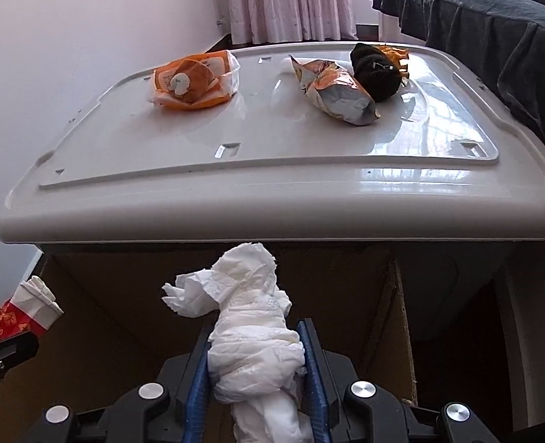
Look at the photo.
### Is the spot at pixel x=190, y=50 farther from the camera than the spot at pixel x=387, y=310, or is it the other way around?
The spot at pixel x=190, y=50

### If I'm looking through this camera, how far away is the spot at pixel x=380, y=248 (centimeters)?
Roughly 23.3 centimeters

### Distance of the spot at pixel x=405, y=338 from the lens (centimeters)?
Roughly 18.7 centimeters

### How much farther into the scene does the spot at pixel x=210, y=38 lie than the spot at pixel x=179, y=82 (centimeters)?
Roughly 132.6 centimeters

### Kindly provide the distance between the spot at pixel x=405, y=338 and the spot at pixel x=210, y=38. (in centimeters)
Roughly 196.0 centimeters

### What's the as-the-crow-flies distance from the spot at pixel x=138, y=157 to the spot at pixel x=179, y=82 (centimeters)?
Roughly 11.6 centimeters

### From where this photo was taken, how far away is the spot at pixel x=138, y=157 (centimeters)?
Roughly 30.3 centimeters

